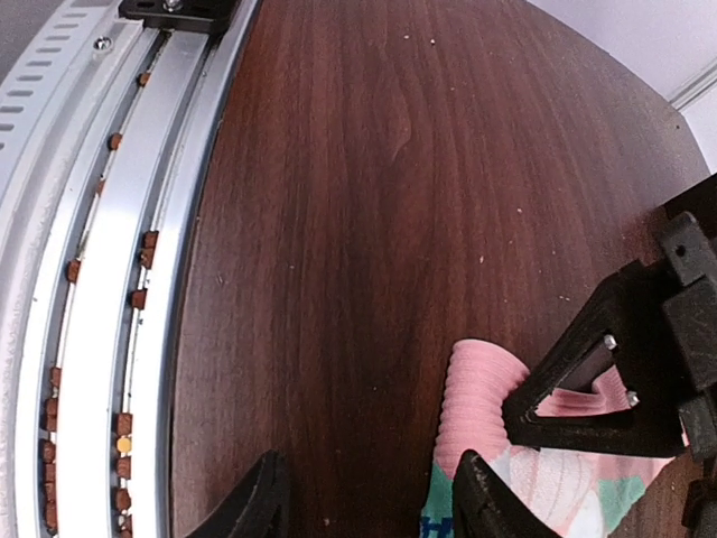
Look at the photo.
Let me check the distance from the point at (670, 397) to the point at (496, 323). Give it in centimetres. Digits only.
9.6
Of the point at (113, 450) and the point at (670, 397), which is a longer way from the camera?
point at (113, 450)
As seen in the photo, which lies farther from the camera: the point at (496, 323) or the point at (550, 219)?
point at (550, 219)
